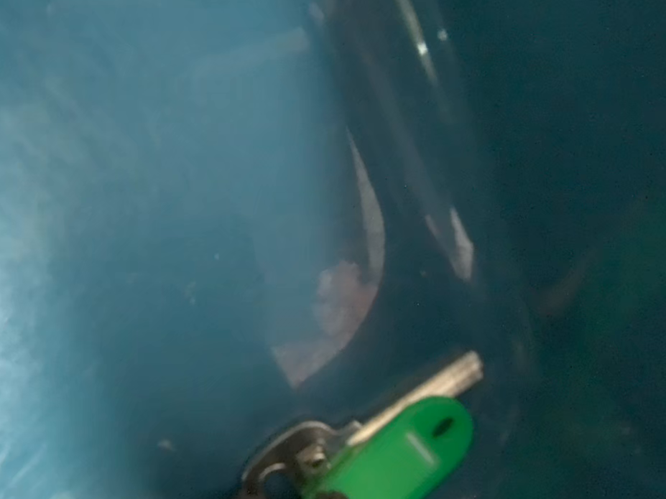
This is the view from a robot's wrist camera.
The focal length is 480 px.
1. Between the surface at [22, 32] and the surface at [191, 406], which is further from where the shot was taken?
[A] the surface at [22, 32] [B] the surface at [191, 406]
B
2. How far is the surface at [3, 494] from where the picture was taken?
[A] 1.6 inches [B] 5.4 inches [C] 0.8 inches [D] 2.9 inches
D
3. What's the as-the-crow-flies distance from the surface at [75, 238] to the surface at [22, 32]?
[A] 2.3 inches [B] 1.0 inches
B
